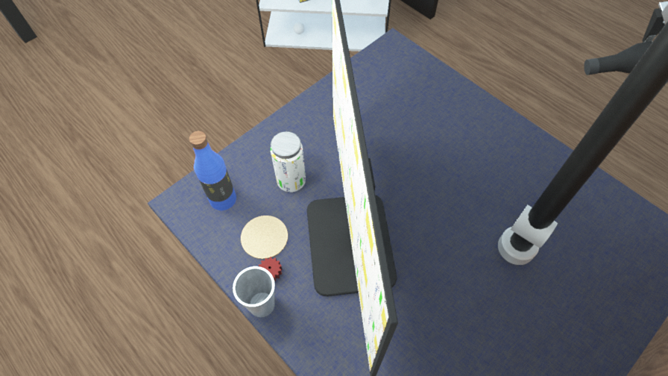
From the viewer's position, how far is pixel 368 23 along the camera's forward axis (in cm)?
244.4

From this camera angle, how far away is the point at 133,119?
2157 mm

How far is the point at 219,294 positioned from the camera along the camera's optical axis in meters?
1.750

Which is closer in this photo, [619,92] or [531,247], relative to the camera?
[619,92]

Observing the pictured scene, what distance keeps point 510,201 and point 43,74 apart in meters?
2.227

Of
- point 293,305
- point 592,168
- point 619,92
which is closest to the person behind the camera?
point 619,92

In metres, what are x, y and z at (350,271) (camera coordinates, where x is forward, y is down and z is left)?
(0.986, 0.171, -0.034)

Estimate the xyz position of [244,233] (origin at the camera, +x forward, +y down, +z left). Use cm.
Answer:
(103.8, 9.7, 19.3)

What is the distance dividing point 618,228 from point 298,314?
0.710 m

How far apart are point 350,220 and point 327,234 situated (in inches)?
5.14

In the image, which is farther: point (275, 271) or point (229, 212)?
point (229, 212)

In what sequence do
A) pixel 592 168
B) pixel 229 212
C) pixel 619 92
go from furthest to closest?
1. pixel 229 212
2. pixel 592 168
3. pixel 619 92

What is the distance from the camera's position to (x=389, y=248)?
101.2 cm

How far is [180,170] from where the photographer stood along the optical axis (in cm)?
202.0

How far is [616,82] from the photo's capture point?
225.6 centimetres

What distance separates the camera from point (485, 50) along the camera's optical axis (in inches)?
93.09

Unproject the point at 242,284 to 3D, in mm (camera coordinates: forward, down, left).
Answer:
(903, 181, 171)

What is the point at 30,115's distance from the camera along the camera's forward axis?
7.127ft

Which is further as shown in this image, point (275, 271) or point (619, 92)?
point (275, 271)

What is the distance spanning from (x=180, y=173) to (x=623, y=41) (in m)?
2.213

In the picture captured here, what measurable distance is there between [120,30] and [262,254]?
1947 millimetres

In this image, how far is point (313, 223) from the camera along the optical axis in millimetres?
1042

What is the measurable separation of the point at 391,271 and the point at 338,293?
116 mm
